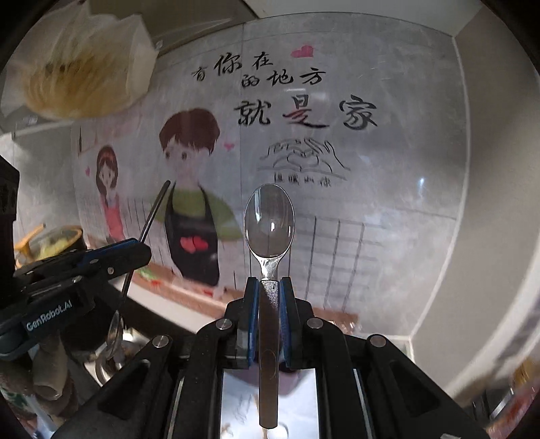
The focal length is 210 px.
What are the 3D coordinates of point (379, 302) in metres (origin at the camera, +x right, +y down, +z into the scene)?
(0.216, 0.142, 0.350)

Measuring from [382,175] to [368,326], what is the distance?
0.31 metres

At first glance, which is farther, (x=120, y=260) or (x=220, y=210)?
(x=220, y=210)

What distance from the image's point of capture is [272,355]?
10.7 centimetres

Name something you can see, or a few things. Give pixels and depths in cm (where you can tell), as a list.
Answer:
- plastic bag (84, 68)
- yellow handle (26, 243)
- cartoon sticker (188, 202): 42.3 cm

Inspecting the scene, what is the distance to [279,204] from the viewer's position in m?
0.13

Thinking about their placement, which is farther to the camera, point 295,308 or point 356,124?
point 356,124

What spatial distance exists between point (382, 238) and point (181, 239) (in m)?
0.43

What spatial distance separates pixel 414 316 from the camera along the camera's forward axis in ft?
1.08

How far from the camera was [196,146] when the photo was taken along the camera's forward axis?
0.37m

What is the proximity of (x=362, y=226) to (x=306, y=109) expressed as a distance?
20.9 centimetres

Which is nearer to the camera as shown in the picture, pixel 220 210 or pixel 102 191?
pixel 220 210

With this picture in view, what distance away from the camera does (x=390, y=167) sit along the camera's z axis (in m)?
0.27

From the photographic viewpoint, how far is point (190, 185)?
1.331ft

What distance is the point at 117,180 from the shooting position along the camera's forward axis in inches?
19.70

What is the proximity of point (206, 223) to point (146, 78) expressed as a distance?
1.149ft

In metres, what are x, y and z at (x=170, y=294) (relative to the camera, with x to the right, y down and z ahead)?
(-0.294, 0.194, 0.553)

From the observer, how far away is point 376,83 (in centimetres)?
22.7
